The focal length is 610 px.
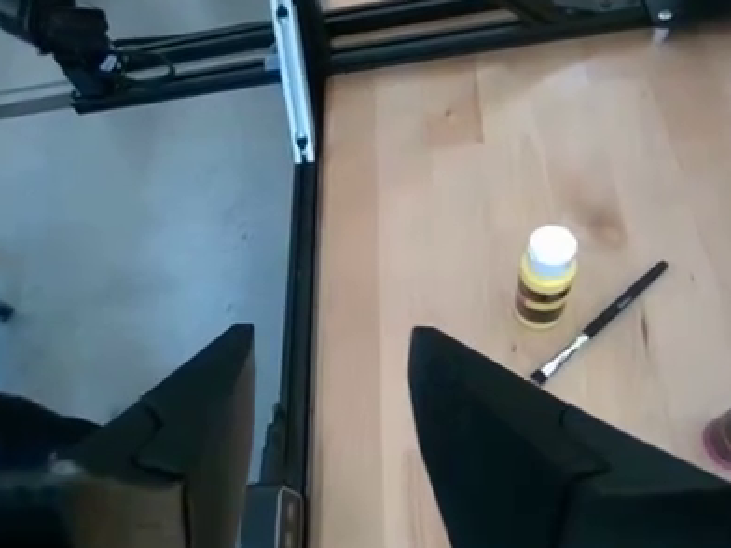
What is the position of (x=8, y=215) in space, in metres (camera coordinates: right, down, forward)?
(-1.090, -0.178, 1.717)

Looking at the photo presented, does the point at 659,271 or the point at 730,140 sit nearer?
the point at 659,271

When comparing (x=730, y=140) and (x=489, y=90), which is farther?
(x=489, y=90)

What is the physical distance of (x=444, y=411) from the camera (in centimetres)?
9.1

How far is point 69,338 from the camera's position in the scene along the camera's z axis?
1.491 meters

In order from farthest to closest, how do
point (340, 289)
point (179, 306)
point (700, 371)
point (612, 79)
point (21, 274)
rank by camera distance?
point (21, 274) > point (179, 306) > point (612, 79) > point (340, 289) > point (700, 371)

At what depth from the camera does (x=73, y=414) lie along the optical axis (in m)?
1.393

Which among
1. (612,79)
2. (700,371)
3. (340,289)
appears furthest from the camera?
(612,79)

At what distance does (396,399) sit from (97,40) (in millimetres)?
471

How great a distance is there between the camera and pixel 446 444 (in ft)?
0.298

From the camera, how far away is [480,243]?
50.1cm

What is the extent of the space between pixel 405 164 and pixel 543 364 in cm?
20.7

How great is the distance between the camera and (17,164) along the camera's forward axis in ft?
5.918

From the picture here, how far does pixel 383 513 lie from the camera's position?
422 millimetres

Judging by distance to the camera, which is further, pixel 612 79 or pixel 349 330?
pixel 612 79

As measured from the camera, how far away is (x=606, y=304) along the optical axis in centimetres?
46.4

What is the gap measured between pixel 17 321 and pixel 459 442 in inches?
68.38

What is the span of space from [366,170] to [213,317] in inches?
39.43

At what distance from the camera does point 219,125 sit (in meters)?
1.740

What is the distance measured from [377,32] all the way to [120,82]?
0.284 m

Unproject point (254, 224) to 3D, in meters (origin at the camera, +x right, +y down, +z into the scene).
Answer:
(-0.293, -0.130, 1.564)

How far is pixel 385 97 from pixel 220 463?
550 mm

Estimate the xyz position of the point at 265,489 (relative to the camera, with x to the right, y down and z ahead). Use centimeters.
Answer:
(-6.4, 13.6, 38.4)
